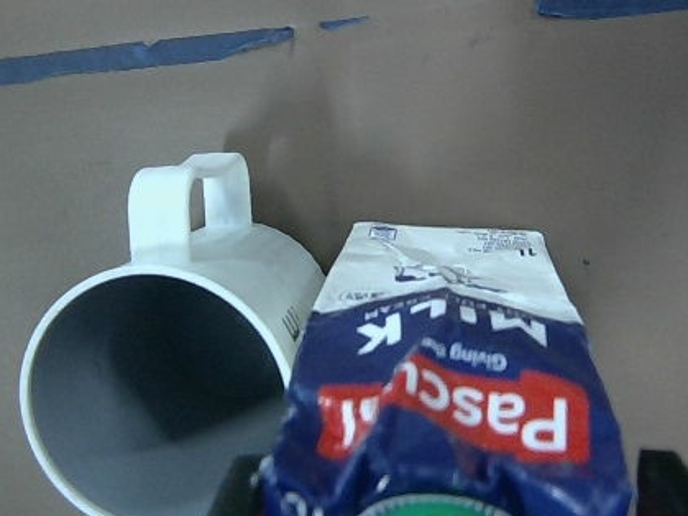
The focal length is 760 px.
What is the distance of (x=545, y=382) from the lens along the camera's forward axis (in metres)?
0.149

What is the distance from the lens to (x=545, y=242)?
0.961 feet

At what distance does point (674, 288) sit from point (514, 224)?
6.7 cm

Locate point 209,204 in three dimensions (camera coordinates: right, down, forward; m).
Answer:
(-0.050, -0.020, 0.288)

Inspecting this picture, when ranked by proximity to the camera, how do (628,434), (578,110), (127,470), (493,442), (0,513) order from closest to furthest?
(493,442)
(127,470)
(578,110)
(628,434)
(0,513)

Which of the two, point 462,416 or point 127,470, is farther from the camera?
point 127,470

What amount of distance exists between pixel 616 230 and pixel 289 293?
0.429 ft

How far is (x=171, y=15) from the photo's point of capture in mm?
289

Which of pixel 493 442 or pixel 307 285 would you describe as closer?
pixel 493 442

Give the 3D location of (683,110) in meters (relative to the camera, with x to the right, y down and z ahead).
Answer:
(0.127, -0.055, 0.275)

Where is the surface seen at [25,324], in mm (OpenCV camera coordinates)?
(-131, 27, 327)

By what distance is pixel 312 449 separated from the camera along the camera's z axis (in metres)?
0.141

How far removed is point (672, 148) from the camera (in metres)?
0.279

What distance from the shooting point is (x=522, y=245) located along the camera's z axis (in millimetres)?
267

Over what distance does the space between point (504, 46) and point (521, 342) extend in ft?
0.495

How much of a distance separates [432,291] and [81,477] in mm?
125

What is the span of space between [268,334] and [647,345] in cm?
16.5

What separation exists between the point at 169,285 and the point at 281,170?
0.202 feet

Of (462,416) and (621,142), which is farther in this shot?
(621,142)

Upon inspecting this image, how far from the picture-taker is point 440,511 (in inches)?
4.93

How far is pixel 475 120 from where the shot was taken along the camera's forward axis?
0.285 m

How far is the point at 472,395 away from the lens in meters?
0.145

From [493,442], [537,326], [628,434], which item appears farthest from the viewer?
[628,434]
